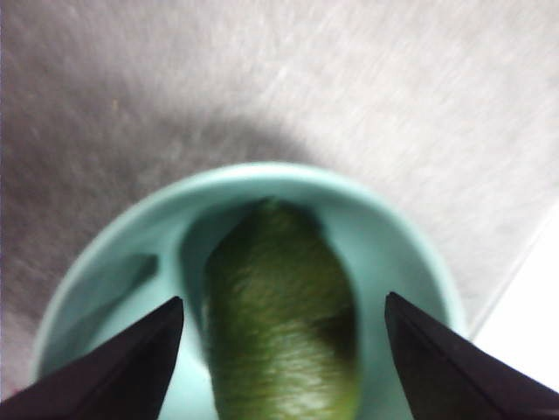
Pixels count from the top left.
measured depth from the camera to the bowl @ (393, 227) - 12.5 cm
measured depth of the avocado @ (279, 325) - 11.4 cm
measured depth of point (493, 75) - 18.8 cm
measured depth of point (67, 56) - 14.7 cm
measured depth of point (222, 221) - 15.0 cm
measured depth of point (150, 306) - 14.6 cm
